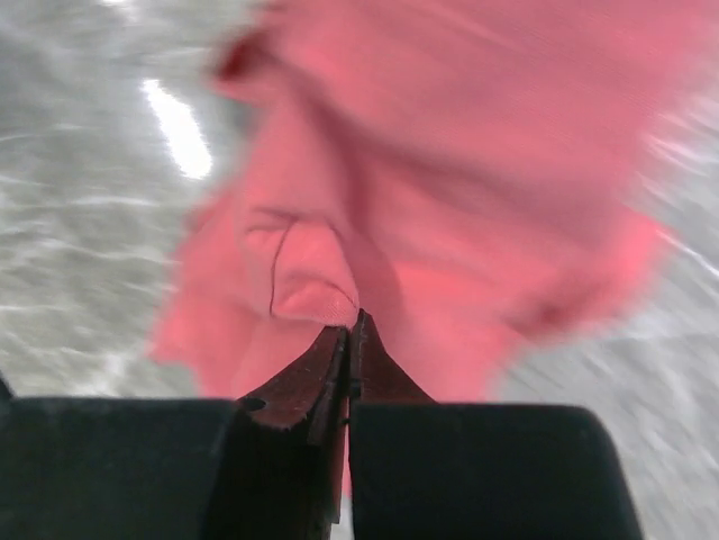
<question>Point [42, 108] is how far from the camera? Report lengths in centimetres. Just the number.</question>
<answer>21.0</answer>
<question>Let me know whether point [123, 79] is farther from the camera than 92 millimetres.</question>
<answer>Yes</answer>
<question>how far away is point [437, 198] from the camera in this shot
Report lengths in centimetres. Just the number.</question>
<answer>21.0</answer>
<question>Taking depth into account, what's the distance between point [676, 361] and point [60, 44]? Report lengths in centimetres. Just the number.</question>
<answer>37.2</answer>
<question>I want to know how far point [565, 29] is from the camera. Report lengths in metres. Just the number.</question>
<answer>0.215</answer>
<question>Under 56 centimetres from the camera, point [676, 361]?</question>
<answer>Yes</answer>
